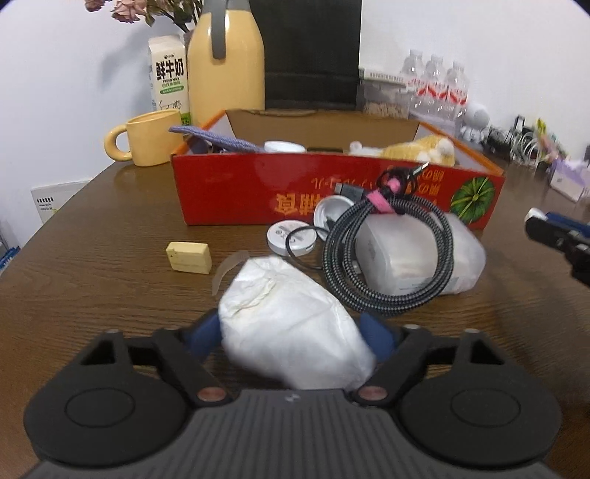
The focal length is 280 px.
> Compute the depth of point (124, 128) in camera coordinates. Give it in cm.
36.3cm
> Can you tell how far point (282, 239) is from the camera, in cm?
22.0cm
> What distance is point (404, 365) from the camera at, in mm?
72mm
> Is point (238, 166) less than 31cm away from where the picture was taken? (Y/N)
Y
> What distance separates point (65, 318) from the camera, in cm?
15.4cm
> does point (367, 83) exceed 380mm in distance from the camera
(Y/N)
Y
